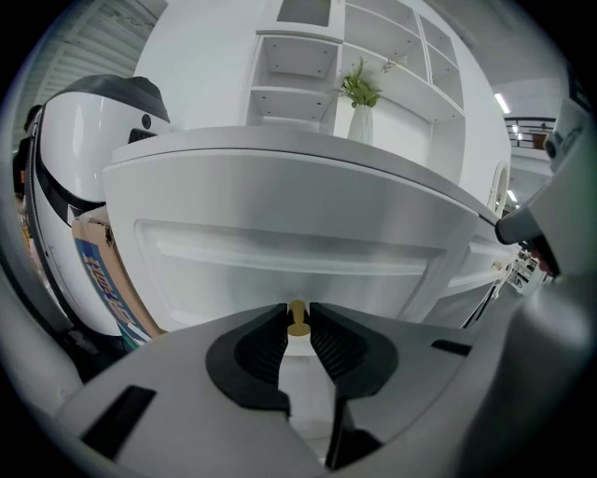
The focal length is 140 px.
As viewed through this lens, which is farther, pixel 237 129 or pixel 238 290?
pixel 238 290

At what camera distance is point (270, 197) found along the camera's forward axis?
79mm

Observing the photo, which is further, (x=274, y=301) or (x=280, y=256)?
(x=274, y=301)

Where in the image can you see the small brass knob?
(297,316)

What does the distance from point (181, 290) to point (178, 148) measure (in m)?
0.121

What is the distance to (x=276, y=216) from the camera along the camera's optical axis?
0.083m

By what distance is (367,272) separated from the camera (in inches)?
4.16

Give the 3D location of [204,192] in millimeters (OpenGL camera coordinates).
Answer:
(-57, 28, -75)

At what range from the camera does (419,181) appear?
0.092 meters

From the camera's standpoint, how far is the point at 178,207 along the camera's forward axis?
76 mm

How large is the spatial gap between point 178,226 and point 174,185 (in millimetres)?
29

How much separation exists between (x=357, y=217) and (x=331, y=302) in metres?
0.082

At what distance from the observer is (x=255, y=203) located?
8.0 centimetres

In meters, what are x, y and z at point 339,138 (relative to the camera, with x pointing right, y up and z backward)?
(0.027, 0.067, -0.081)

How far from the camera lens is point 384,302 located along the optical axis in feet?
0.404

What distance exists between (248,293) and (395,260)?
125 mm

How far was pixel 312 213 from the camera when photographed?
8.4cm

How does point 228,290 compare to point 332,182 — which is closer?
point 332,182
